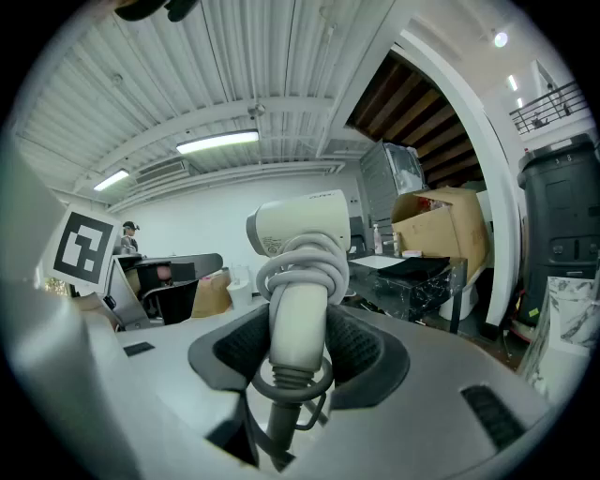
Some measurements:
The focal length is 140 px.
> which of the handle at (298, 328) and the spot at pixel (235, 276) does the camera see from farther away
The spot at pixel (235, 276)
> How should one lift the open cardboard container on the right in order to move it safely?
Support it from underneath with both hands, and keep it level so that nothing falls out of the open top.
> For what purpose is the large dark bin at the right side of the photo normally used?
Holding rubbish or other waste.
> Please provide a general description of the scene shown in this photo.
The photo presents a wide, rounded view of a bright indoor workspace with white walls and a ribbed white ceiling fitted with elongated lights. A pale device with a cord wrapped around it stands in the centre foreground, while a cardboard box, tables and a large dark bin appear towards the right. A square black-and-white marker is visible on the left, and a person wearing dark headwear can be seen in the background.
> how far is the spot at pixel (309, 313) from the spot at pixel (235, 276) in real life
2.74 metres
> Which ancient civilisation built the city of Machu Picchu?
Machu Picchu was built by the Inca civilisation in the fifteenth century.
